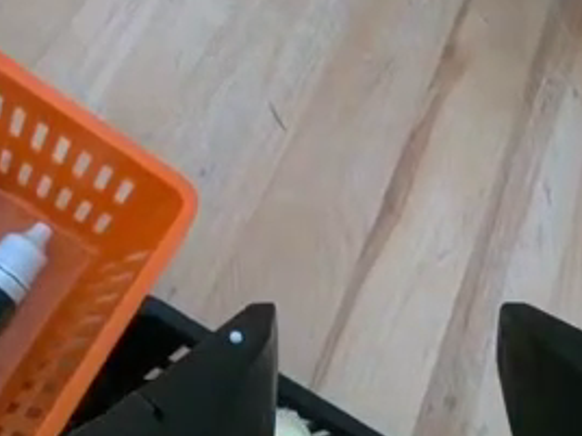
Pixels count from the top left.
Question: How far does the camera sit from the spot at pixel (87,55)? Reply in plain English.
Answer: The spot at pixel (87,55) lies at roughly 26.0 centimetres from the camera.

Question: Range to the spot at pixel (20,29)? Reply in plain English.
Answer: Relative to the camera, the spot at pixel (20,29) sits at a depth of 25.2 centimetres.

Question: Is the spot at pixel (92,48) more remote from the camera than the spot at pixel (522,393)? Yes or no?
Answer: yes

